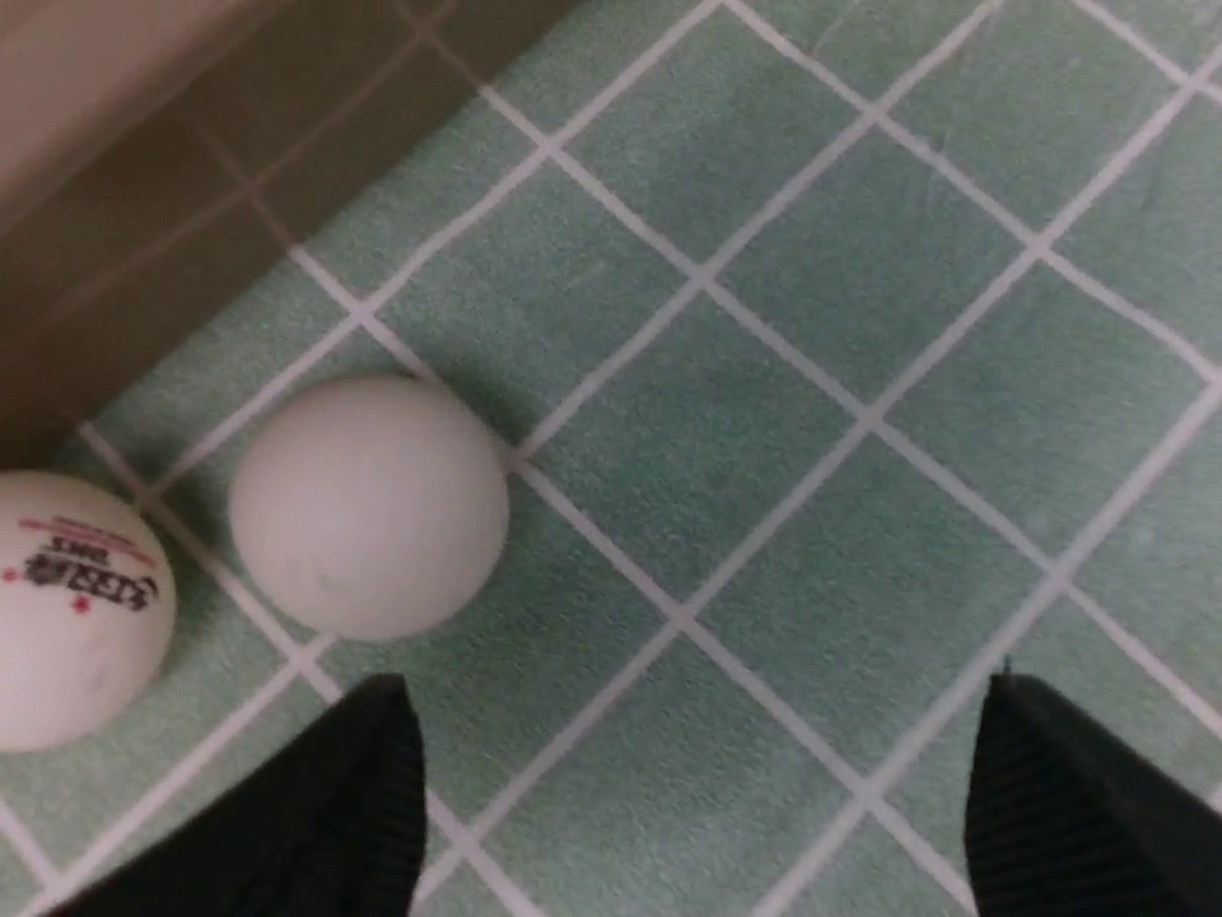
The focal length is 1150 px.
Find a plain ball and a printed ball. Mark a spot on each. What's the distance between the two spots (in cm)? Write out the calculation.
Plain ball: pixel (368, 508), depth: about 16.2 cm
Printed ball: pixel (15, 610), depth: about 14.9 cm
Difference across the image: about 4.4 cm
Depth difference = 16.2 - 14.9 = 1.3 cm
Distance = sqrt(difference across the image^2 + depth difference^2) = sqrt(4.4^2 + 1.3^2) = 4.6 cm
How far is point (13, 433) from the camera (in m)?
0.171
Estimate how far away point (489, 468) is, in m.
0.176
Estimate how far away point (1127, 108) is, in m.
0.230
